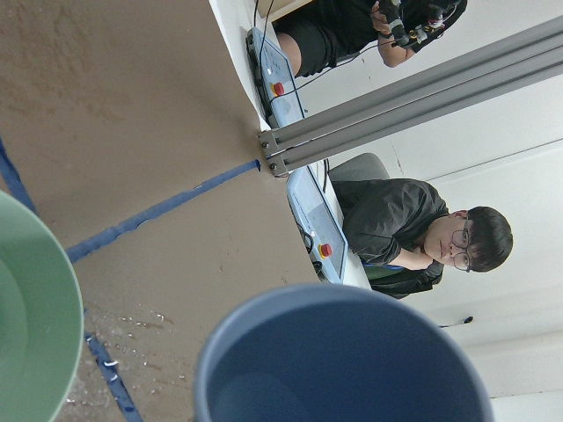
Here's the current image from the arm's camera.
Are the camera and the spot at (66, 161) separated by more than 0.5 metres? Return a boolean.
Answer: false
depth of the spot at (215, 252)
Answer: 0.404 metres
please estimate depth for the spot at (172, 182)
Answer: 0.375 metres
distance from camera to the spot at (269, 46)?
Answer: 1.029 metres
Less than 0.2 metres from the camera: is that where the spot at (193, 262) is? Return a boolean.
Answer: false
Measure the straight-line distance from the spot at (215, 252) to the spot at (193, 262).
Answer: 0.040 metres
